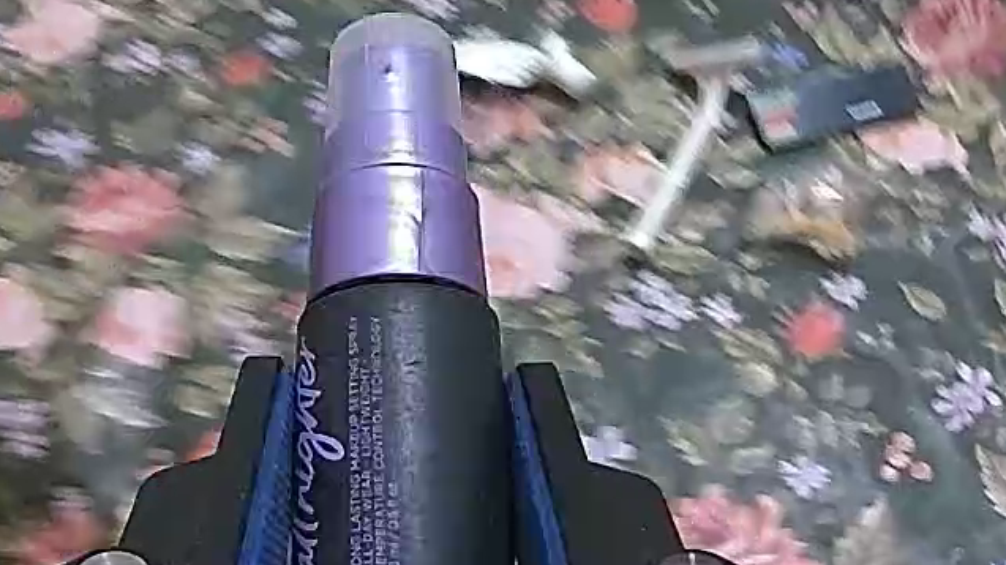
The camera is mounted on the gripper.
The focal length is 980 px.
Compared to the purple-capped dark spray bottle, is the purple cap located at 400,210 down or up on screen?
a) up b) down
a) up
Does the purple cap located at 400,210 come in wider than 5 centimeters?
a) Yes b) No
b) No
